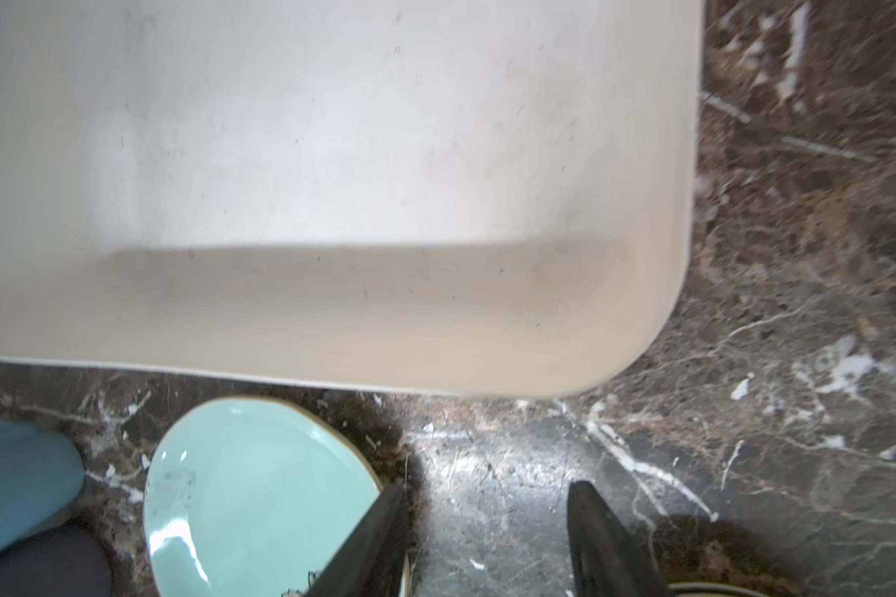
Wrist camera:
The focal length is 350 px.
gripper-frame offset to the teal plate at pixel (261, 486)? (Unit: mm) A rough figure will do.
Left by 161 mm, then down by 131 mm, then forward by 105 mm
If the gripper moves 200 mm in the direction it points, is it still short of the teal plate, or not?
Nope
